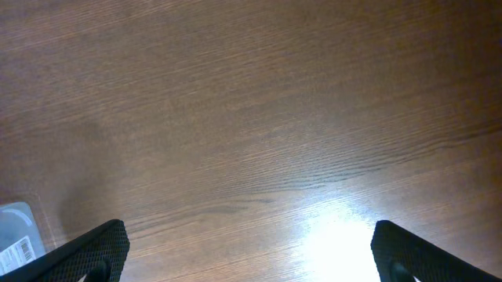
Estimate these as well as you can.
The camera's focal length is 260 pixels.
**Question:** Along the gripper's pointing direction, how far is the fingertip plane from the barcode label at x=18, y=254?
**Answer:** around 141 mm

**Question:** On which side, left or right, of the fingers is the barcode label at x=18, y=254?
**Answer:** left

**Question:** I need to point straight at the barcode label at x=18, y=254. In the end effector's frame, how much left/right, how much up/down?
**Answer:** left 272 mm, down 176 mm

